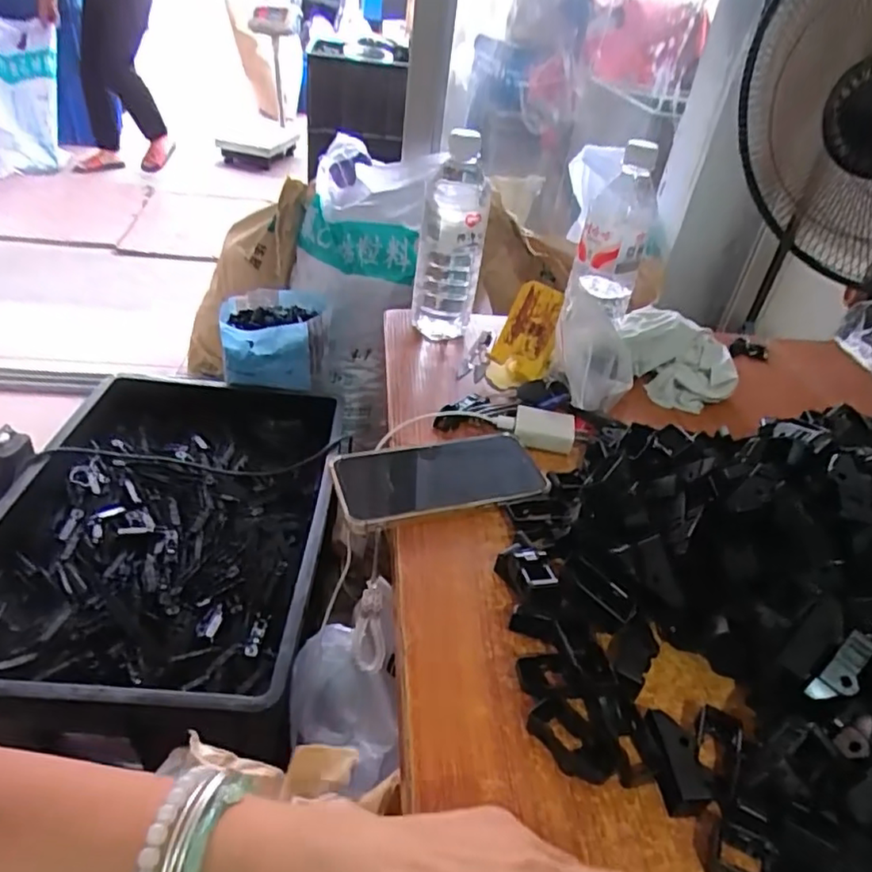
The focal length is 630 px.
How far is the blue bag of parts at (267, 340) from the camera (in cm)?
117.6
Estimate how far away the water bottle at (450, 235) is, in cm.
66.1
